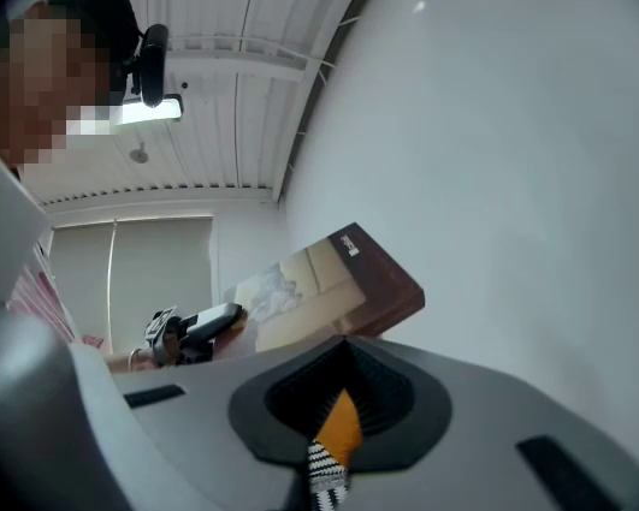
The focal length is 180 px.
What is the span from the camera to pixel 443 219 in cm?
39.3

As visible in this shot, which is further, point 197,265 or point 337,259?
point 197,265

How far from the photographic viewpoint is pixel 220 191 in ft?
7.82

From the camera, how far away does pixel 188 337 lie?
0.642 ft

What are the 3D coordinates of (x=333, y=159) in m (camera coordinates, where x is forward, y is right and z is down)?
(0.983, 0.074, -0.562)

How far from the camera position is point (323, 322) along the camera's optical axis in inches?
6.50

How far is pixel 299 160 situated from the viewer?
1750 millimetres

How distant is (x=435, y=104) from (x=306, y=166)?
129.1 centimetres

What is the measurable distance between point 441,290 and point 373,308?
379 mm

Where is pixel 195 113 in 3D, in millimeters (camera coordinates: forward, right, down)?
(1243, -1160, -1242)

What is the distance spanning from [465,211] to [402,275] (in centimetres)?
32.6

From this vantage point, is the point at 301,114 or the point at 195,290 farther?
the point at 195,290

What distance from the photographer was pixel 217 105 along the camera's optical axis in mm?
1226

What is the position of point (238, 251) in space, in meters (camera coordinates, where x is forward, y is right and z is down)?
(2.375, -1.076, -0.043)

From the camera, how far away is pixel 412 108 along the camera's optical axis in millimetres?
424

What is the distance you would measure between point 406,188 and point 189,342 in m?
0.62

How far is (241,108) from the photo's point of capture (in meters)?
1.32

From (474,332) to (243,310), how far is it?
47.8 cm

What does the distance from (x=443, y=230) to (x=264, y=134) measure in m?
1.93

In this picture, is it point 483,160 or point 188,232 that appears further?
point 188,232

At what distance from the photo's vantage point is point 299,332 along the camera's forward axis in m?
0.17

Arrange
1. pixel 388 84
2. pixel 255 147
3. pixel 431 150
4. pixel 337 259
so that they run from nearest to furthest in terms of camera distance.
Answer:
pixel 337 259, pixel 431 150, pixel 388 84, pixel 255 147

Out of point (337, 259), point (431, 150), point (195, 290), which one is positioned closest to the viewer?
point (337, 259)
